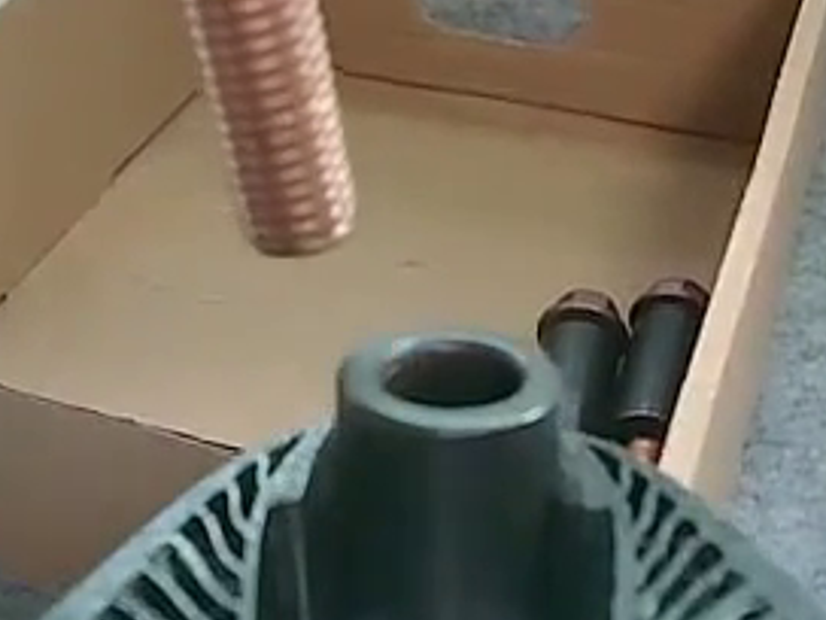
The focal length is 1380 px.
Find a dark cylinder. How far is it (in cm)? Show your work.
Pixel: (435, 481)
Edge pixels: (318, 550), (539, 568)
Apparent size = √((539 - 318)² + (568 - 550)²) = 222 px
Real size ≈ 1.8 cm
Distance = focal length × real size / apparent size = 1380 × 1.8 / 222 = 11.2 cm
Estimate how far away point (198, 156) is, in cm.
38.9
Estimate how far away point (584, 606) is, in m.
0.113
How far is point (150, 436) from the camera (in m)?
0.221
